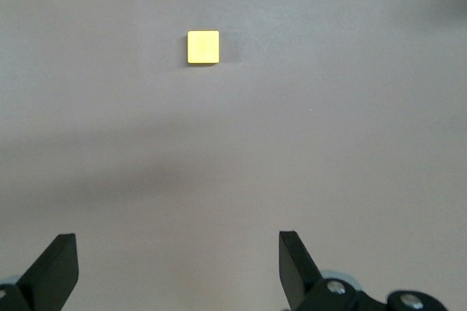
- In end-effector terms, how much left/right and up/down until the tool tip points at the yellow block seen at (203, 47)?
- Right by 0.019 m, then up by 0.120 m.
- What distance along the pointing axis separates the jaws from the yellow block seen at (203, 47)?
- Around 0.409 m.
